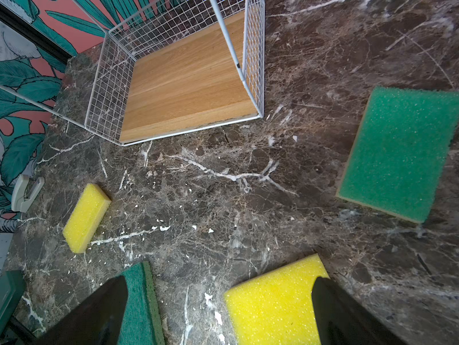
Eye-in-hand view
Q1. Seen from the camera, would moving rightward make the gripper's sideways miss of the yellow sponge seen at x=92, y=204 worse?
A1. yes

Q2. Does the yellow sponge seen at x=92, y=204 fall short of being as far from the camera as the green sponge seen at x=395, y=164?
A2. no

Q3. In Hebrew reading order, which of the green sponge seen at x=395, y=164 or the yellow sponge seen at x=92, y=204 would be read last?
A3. the yellow sponge

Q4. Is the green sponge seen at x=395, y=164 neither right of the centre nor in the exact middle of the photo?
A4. no

